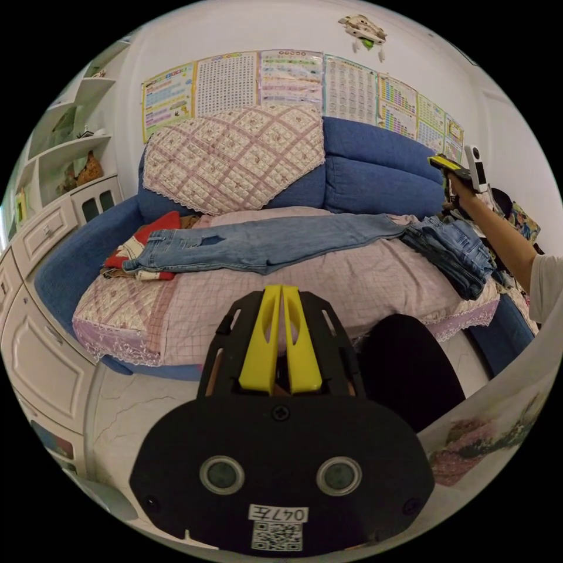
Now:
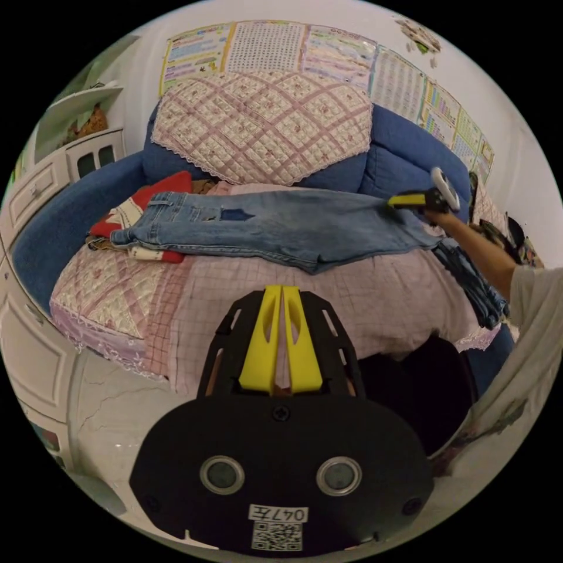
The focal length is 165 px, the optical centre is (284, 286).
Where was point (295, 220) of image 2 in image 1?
[258, 237]
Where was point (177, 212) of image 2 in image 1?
[169, 244]
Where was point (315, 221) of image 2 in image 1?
[275, 235]
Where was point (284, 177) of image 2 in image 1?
[254, 203]
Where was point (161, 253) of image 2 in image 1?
[158, 274]
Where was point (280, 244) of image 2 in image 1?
[241, 257]
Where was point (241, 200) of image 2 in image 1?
[217, 229]
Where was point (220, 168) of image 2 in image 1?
[201, 204]
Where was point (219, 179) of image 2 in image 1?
[202, 213]
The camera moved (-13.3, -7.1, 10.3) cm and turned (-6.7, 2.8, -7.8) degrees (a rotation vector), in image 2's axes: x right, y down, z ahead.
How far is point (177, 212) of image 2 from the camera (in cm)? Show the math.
In image 1: (169, 244)
Lens distortion: too large to triangulate
Depth by eye ≈ 39.6 cm
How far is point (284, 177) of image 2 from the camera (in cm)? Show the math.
In image 1: (254, 203)
Lens distortion: too large to triangulate
Depth by eye ≈ 66.2 cm
